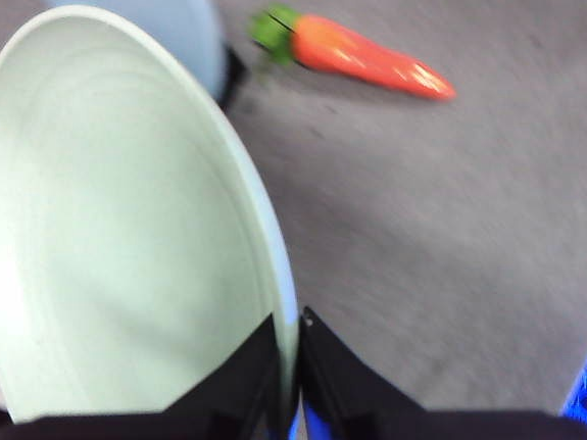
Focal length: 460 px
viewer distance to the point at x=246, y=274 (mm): 145
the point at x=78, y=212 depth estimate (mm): 198
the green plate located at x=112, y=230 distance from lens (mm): 188
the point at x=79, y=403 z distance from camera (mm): 196
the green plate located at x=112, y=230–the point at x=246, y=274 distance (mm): 74
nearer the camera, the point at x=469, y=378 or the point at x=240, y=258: point at x=240, y=258
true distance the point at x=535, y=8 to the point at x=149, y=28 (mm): 314
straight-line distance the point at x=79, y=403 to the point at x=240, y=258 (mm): 111
